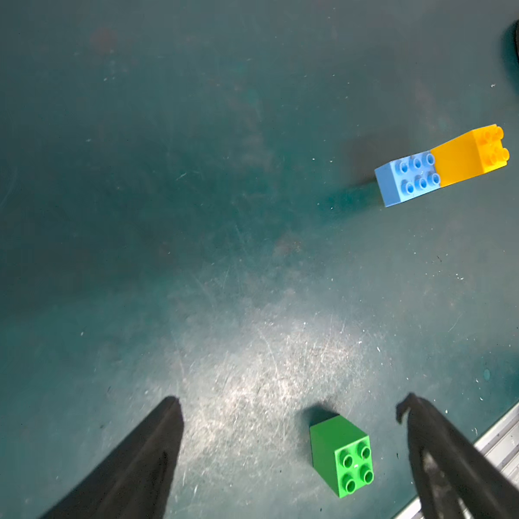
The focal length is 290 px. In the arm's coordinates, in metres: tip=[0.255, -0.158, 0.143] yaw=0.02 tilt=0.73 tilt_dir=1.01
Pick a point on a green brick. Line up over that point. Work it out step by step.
Green brick: pixel (342, 453)
Going straight down, the gripper lands at: (216, 349)
Error right in the picture ≈ 0.083 m
Error up in the picture ≈ -0.069 m
Picture right, in the arm's axes = (cos(yaw), sin(yaw)) = (cos(0.02), sin(0.02)) = (1.000, 0.020)
Picture up, in the arm's axes = (-sin(yaw), cos(yaw)) = (-0.020, 1.000)
Move = error right * picture right + error up * picture up = 0.083 * (1.000, 0.020) + (-0.069) * (-0.020, 1.000) = (0.084, -0.067) m
Target = tip + move = (0.255, -0.158) + (0.084, -0.067) = (0.339, -0.225) m
Distance to move = sqrt(0.084^2 + (-0.067)^2) = 0.107 m
Lined up already (within 0.02 m)? 0.107 >= 0.02, so no
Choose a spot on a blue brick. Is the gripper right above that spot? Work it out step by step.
Blue brick: pixel (408, 177)
Going straight down, the gripper lands at: (216, 349)
Error right in the picture ≈ 0.135 m
Error up in the picture ≈ 0.121 m
Picture right, in the arm's axes = (cos(yaw), sin(yaw)) = (cos(0.02), sin(0.02)) = (1.000, 0.020)
Picture up, in the arm's axes = (-sin(yaw), cos(yaw)) = (-0.020, 1.000)
Move = error right * picture right + error up * picture up = 0.135 * (1.000, 0.020) + 0.121 * (-0.020, 1.000) = (0.133, 0.124) m
Target = tip + move = (0.255, -0.158) + (0.133, 0.124) = (0.388, -0.034) m
Distance to move = sqrt(0.133^2 + 0.124^2) = 0.182 m
Lined up (within 0.02 m)? 0.182 >= 0.02, so no
